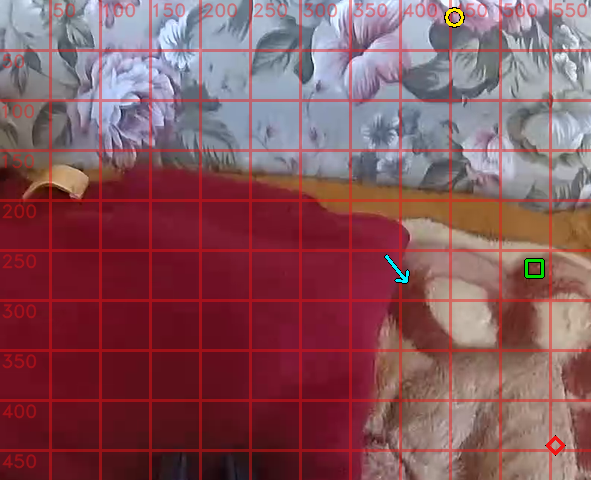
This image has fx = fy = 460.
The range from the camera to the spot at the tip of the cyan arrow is 19.5cm.
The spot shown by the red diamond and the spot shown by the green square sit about 10.1cm from each other.
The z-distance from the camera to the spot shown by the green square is 20.9cm.
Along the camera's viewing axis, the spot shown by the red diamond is 12.9cm out.
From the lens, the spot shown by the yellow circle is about 25.0cm away.
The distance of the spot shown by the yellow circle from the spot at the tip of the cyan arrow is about 17.6cm.
